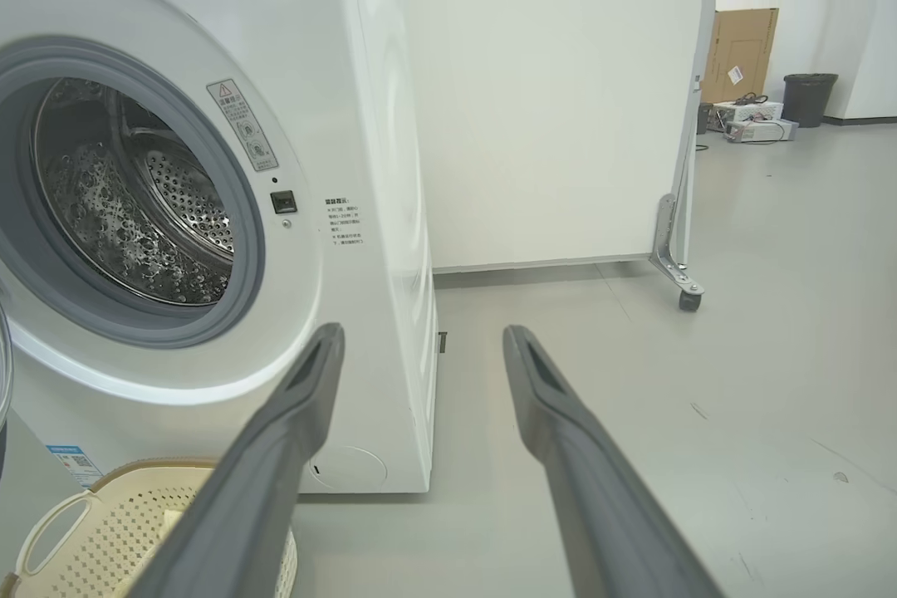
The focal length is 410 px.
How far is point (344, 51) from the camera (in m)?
0.295
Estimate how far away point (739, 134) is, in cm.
208.0
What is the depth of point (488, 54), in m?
0.803
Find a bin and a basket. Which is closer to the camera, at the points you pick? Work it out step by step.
Bin: pixel (809, 95), depth ≈ 215.2 cm
Basket: pixel (118, 516), depth ≈ 51.6 cm
Depths: 51.6 < 215.2
Answer: basket
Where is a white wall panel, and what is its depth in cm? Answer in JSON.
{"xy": [557, 124], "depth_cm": 86.1}
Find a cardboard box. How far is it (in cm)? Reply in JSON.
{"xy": [740, 41], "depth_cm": 212.1}
